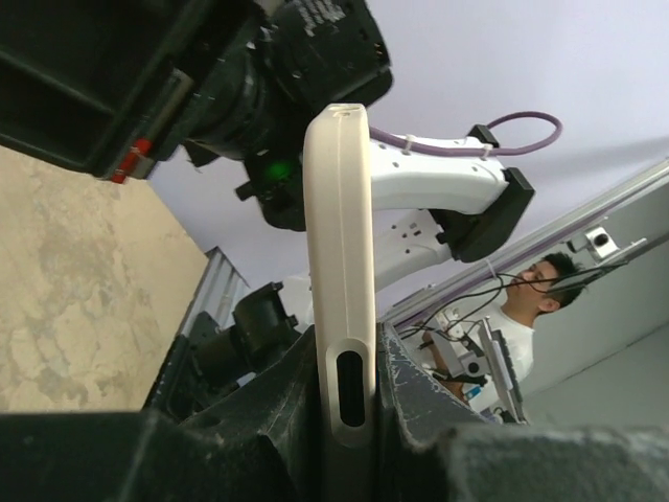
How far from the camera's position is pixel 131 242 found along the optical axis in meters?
0.603

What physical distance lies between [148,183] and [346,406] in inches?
29.39

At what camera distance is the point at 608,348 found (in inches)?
114.13

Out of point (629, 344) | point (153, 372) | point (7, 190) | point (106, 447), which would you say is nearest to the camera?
point (106, 447)

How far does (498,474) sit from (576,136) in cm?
87.6

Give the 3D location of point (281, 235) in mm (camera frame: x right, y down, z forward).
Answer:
(-93, -27, 827)

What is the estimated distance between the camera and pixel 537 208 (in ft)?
2.714

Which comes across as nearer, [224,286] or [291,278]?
[291,278]

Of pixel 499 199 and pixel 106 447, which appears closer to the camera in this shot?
pixel 106 447

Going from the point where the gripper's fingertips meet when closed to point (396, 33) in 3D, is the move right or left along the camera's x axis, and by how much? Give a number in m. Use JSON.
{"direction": "right", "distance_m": 0.090}

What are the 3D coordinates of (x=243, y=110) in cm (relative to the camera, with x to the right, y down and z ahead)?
(-4.6, -7.1, 23.4)

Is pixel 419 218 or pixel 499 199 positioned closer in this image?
pixel 499 199

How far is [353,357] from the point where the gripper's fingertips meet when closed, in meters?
0.058

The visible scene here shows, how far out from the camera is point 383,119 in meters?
0.738

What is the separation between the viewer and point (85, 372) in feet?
1.381

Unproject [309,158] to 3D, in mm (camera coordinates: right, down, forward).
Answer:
(-4, -17, 82)

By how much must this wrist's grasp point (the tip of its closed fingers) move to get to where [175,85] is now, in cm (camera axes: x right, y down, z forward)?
(-6.5, -8.7, 2.4)

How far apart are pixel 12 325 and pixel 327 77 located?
0.327m

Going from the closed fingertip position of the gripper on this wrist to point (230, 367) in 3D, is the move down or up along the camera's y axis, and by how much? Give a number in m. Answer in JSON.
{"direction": "down", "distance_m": 0.112}

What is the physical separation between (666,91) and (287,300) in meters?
0.755

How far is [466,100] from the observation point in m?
0.732

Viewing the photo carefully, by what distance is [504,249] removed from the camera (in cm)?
84.0

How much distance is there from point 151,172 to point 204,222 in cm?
63.1

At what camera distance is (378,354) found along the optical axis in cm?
10.8

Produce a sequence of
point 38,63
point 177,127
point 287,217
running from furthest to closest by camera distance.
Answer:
1. point 287,217
2. point 177,127
3. point 38,63

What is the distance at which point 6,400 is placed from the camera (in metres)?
0.345
